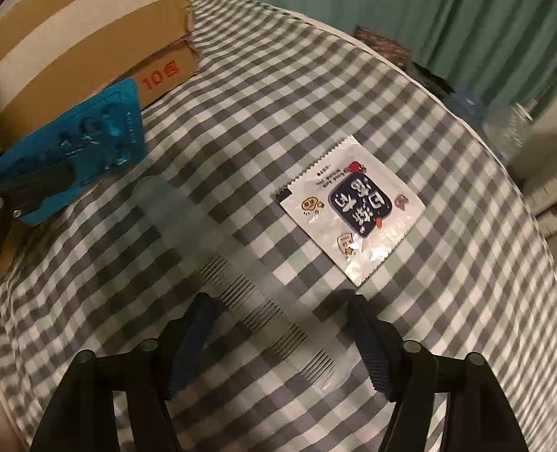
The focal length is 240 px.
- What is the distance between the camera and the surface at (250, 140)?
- 156 millimetres.
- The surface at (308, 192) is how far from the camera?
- 144 millimetres.
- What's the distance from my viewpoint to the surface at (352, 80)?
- 153 millimetres.
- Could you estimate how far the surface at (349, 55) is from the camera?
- 147 millimetres.
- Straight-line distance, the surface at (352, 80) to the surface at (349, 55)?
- 23 millimetres.
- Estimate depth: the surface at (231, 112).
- 165 millimetres.
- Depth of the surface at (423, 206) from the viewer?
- 138 millimetres.
